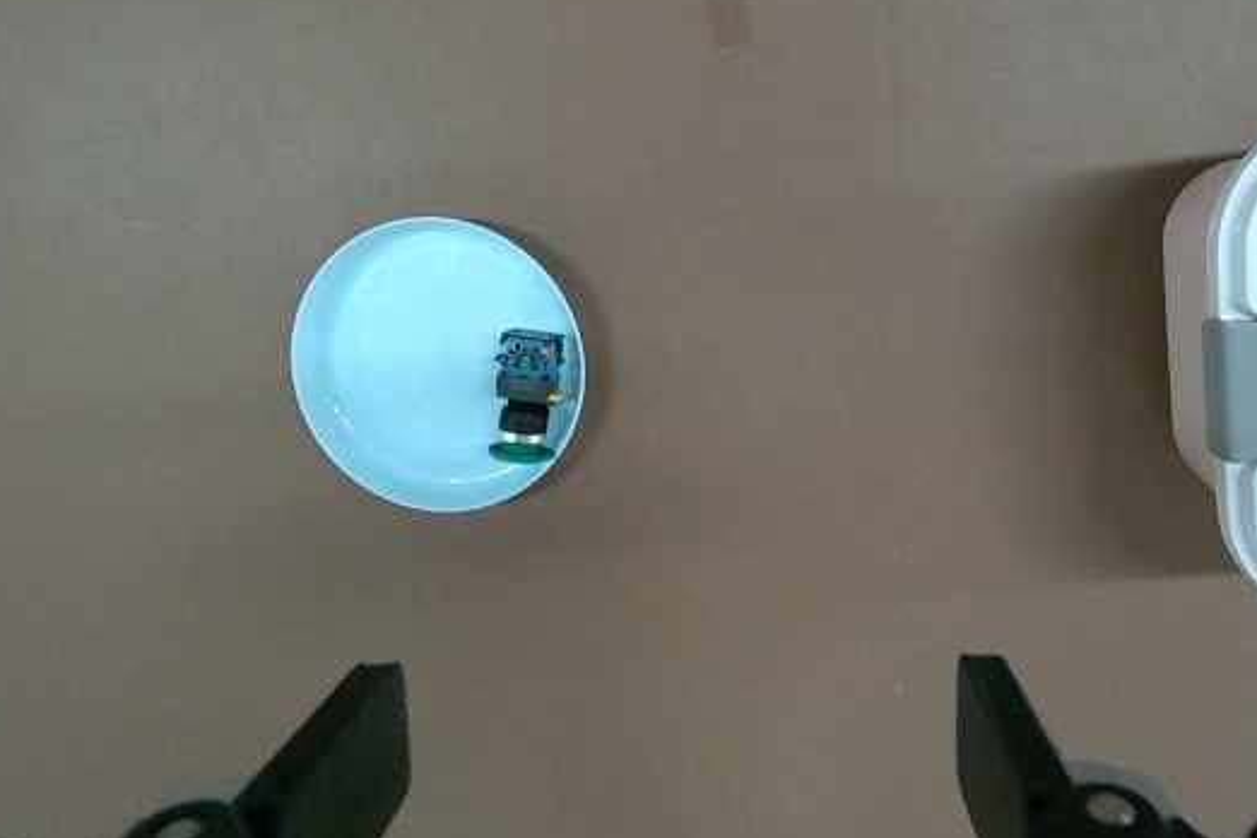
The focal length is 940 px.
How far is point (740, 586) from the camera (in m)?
0.60
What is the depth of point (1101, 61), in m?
0.54
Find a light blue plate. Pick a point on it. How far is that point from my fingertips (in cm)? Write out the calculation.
Where the fingertips would meet: pixel (688, 676), depth ≈ 16.4 cm
Light blue plate: pixel (405, 314), depth ≈ 58.3 cm
Forward = object depth - fingertip depth = 58.3 - 16.4 = 41.9 cm
Right of the fingertips ≈ -20.3 cm
Down from the fingertips ≈ -6.8 cm
Straight-line distance = sqrt(forward^2 + right^2 + down^2) = sqrt(41.9^2 + (-20.3)^2 + (-6.8)^2) = 47.1 cm
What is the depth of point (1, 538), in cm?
62.6
